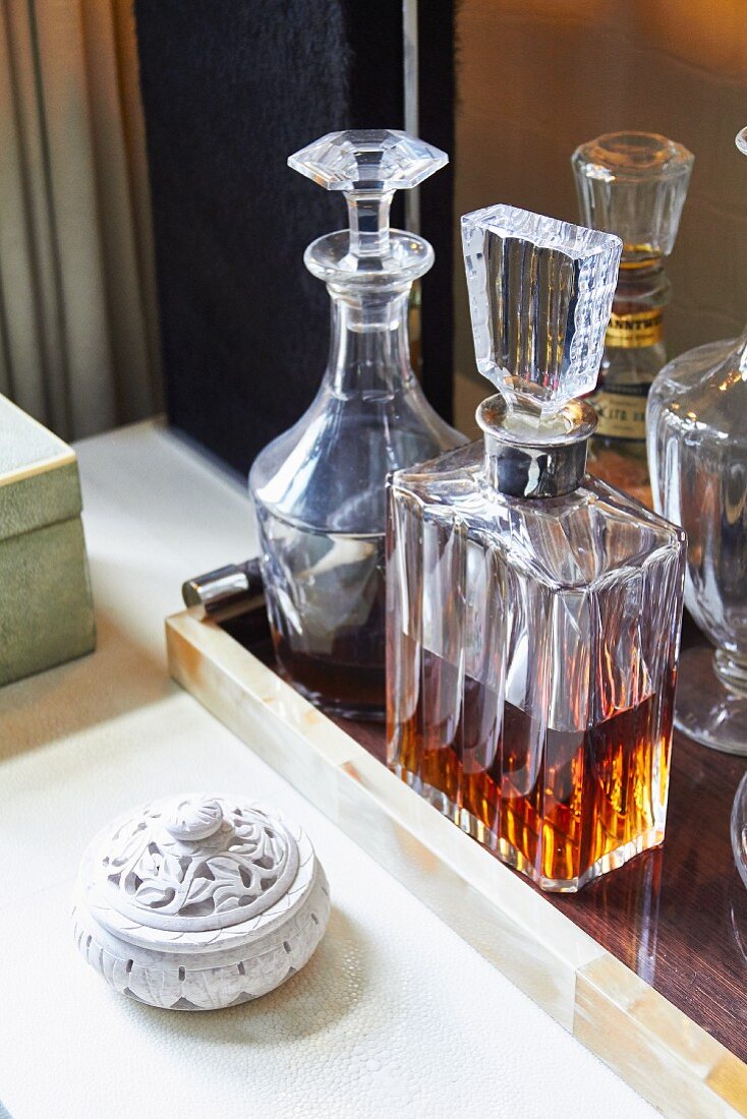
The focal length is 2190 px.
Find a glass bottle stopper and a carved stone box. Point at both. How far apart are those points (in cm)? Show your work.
Glass bottle stopper: pixel (537, 305), depth ≈ 75.1 cm
Carved stone box: pixel (198, 902), depth ≈ 78.0 cm
Gap in the image plane ≈ 24.0 cm
Depth gap = 78.0 − 75.1 = 2.9 cm
Distance = √(gap in the image plane² + depth gap²) = √(24.0² + 2.9²) = 24.2 cm
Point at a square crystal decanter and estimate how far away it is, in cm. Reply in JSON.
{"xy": [533, 586], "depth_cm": 78.5}
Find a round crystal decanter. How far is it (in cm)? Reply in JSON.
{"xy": [348, 434], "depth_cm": 89.2}
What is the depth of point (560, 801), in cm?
81.0
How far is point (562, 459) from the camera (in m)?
0.774
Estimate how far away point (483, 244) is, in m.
0.754
